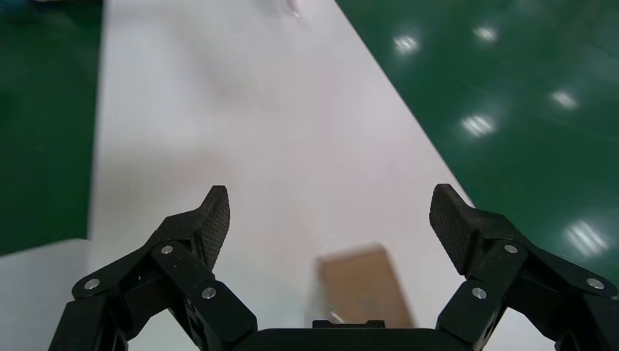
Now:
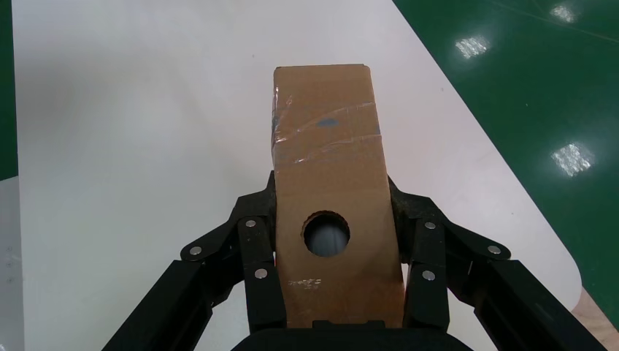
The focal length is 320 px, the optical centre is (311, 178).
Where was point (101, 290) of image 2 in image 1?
out of view
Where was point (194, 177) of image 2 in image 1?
[241, 283]
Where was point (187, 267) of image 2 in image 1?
on the gripper
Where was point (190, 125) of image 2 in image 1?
[239, 232]
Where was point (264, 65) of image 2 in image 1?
[306, 180]
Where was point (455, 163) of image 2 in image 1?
hidden
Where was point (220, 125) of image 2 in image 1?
[265, 234]
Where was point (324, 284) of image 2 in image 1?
out of view
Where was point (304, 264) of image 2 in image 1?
out of view
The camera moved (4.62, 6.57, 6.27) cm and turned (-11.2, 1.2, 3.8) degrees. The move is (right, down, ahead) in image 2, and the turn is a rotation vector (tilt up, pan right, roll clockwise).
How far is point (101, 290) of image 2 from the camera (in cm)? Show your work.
Match in image 1: out of view, so can't triangulate
Depth ≈ 35.1 cm
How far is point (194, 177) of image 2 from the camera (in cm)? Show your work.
Match in image 1: (241, 283)
Lens distortion: small
With the camera's turn undone = (241, 283) rotated by (11.2, -1.2, -3.8) degrees = (242, 222)
Parallax in x = 242 - 194 = 48 px
Pixels from centre = 242 - 311 = -69 px
Depth = (focal length * move right - pixels from centre * move ahead) / parallax = (320 * 4.62 - (-69) * 6.27) / 48 = (1478.4 - (-432.63)) / 48 = 1911.03 / 48 = 39.8 cm
